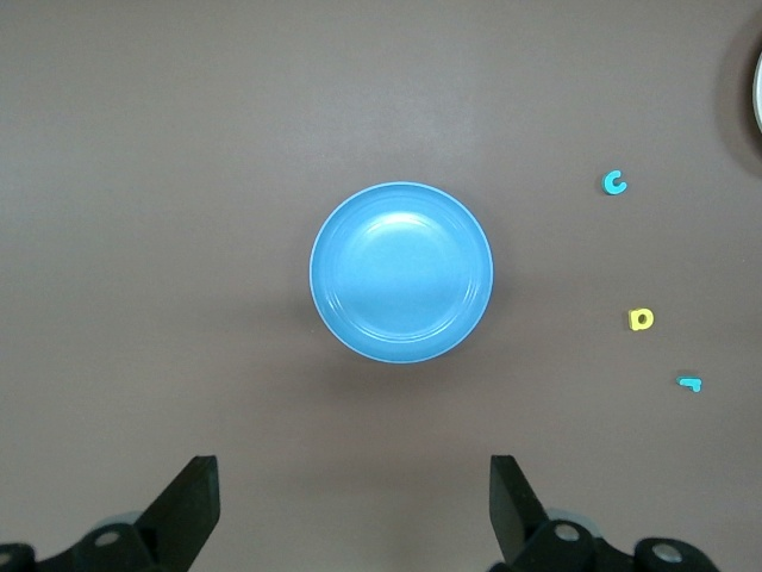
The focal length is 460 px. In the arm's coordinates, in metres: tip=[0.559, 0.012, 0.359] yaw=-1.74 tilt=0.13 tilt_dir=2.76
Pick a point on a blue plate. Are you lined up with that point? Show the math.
Blue plate: at (400, 262)
Spot straight below the gripper: (384, 278)
Error right in the picture ≈ 0.018 m
Error up in the picture ≈ 0.017 m
Picture right, in the arm's axes = (cos(yaw), sin(yaw)) = (cos(-1.74), sin(-1.74)) = (-0.168, -0.986)
Picture up, in the arm's axes = (-sin(yaw), cos(yaw)) = (0.986, -0.168)
Move = error right · picture right + error up · picture up = 0.018 · (-0.168, -0.986) + 0.017 · (0.986, -0.168) = (0.014, -0.021) m
Goal = tip + move = (0.559, 0.012) + (0.014, -0.021) = (0.573, -0.009) m
Length of the move = √(0.014² + (-0.021)²) = 0.025 m
Lined up (within 0.02 m)? 0.025 ≥ 0.02, so no
